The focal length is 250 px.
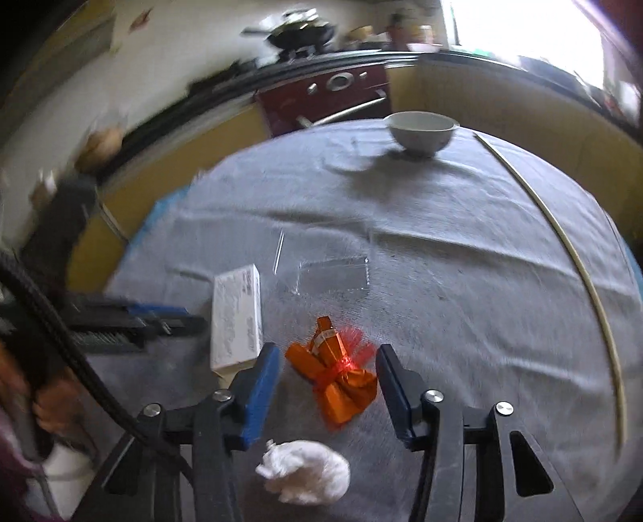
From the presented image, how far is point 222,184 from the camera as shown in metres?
0.406

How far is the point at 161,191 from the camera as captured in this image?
0.410 m

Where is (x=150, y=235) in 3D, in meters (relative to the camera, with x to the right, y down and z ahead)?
(-0.314, -0.086, 0.357)

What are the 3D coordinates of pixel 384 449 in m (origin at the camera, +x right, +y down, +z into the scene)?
(0.038, 0.108, 0.130)

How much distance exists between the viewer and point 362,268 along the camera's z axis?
0.221 metres

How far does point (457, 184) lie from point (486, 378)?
0.245 meters

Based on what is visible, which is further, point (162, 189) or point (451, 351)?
point (162, 189)

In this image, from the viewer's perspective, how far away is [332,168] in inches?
13.74

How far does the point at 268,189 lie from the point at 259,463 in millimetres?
345

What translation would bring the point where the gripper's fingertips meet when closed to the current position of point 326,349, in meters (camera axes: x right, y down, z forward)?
(0.000, 0.005, 0.024)

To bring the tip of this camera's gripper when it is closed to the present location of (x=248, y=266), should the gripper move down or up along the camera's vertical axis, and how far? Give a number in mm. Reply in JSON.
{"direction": "up", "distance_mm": 55}

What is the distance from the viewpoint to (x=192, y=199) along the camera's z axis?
15.56 inches

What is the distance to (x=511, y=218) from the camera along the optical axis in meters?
0.221

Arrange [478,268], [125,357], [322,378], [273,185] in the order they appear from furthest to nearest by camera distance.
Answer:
[273,185] → [125,357] → [478,268] → [322,378]

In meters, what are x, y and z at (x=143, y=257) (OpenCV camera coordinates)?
(-0.300, -0.043, 0.326)

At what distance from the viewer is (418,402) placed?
75mm

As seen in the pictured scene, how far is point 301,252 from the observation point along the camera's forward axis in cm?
25.0

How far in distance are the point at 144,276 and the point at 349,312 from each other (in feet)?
0.997

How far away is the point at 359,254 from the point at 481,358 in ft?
0.469

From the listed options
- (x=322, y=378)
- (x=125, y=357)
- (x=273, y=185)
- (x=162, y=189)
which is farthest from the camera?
(x=162, y=189)

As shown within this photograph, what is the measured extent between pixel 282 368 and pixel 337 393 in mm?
55

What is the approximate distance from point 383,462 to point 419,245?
18.8 cm

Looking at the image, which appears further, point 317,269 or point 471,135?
point 471,135

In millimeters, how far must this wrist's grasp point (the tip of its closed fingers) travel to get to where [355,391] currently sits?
33

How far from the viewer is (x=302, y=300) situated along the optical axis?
0.213 m

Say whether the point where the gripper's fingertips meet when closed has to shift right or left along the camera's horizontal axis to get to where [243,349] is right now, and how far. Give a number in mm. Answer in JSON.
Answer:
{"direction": "left", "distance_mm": 63}

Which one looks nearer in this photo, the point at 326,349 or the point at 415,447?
the point at 415,447
